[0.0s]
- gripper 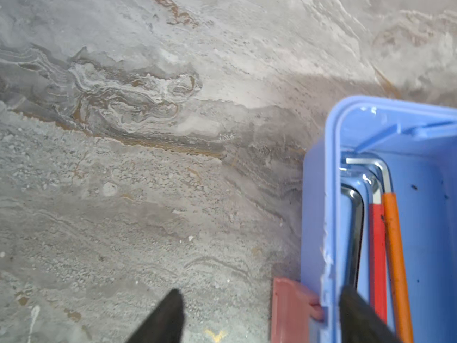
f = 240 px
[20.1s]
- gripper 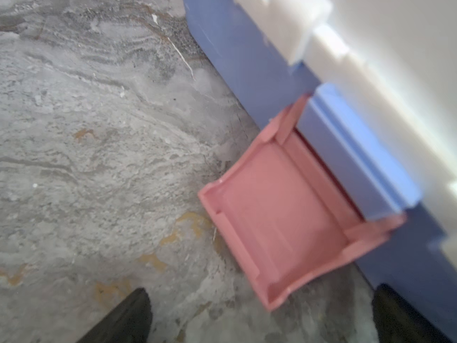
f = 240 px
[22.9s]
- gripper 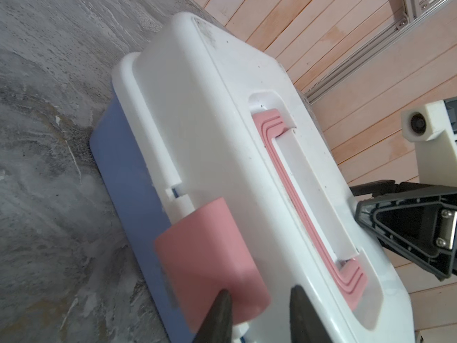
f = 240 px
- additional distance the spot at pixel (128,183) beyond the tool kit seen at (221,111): 0.05 m
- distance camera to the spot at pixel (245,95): 0.14 m
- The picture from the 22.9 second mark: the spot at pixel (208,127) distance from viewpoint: 0.13 m
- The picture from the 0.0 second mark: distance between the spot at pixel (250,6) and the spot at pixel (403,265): 0.26 m
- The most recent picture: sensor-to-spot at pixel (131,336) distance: 0.17 m
